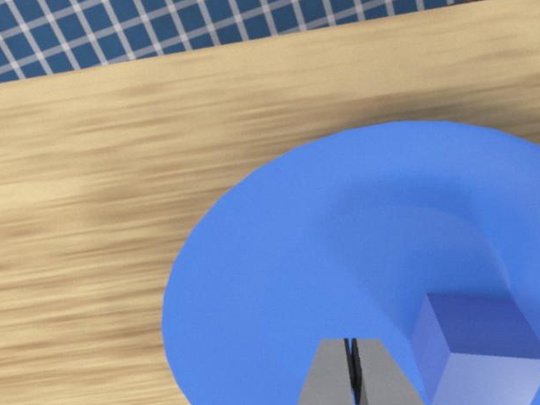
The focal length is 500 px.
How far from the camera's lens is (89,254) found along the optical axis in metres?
0.282

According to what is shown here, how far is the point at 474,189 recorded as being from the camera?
25.0 centimetres

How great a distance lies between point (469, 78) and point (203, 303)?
17.8cm

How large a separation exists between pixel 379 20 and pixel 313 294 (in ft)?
0.498

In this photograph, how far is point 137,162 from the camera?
255mm

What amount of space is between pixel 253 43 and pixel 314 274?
0.424 feet

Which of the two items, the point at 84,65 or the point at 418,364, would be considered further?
the point at 84,65

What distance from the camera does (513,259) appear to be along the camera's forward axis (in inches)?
10.83

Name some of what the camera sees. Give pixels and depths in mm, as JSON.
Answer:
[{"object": "plate", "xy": [380, 255], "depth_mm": 276}, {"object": "block", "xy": [477, 353], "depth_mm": 248}]

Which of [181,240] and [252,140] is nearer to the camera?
[252,140]

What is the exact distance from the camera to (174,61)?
0.231 m

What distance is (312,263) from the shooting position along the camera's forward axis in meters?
0.279

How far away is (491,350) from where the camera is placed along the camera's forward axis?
9.88 inches

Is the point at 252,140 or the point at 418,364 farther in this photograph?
the point at 418,364

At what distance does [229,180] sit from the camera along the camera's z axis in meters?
0.259

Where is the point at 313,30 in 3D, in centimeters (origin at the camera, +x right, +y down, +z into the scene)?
(1.9, -7.6, 22.3)

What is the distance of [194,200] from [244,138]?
44 millimetres

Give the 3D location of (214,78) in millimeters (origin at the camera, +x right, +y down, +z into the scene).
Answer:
(-26, -57, 234)
